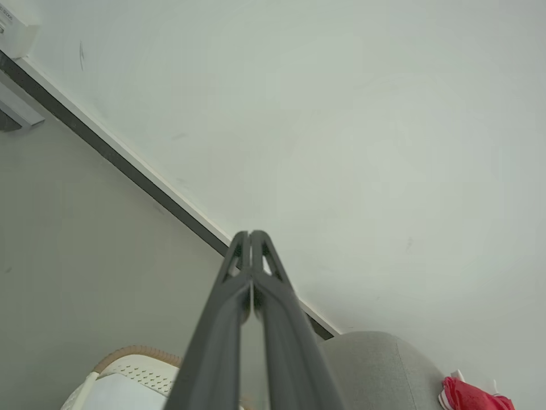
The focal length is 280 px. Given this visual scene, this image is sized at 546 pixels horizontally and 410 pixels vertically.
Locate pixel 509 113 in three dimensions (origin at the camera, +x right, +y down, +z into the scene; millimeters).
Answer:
(484, -188, 602)

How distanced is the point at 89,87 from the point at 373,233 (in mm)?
797

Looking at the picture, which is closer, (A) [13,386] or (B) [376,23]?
(A) [13,386]

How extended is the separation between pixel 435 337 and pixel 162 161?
1.051m

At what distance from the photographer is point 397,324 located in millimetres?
950

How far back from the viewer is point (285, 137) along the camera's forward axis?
2.133 ft

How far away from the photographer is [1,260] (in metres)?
0.393

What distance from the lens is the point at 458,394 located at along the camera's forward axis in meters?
0.521

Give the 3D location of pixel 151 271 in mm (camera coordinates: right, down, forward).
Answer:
(-284, 155, 616)

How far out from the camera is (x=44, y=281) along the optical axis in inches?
16.87

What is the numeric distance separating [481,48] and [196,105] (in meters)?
0.570

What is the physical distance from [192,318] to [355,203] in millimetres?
493

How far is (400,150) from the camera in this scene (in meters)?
0.653

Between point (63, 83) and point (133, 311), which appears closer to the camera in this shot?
point (133, 311)

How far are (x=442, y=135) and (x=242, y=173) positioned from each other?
454 mm

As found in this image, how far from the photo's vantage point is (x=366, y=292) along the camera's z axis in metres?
0.885

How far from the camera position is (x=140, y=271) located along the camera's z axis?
59.2 cm

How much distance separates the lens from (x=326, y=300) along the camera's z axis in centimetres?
91.9

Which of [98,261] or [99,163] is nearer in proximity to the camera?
[98,261]

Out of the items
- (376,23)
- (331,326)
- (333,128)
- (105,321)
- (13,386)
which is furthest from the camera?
(331,326)

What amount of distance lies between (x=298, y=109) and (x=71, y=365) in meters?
0.641

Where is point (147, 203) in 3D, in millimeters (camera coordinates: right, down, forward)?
(-343, -6, 727)

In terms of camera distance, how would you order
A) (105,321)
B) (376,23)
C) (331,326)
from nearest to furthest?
(105,321)
(376,23)
(331,326)
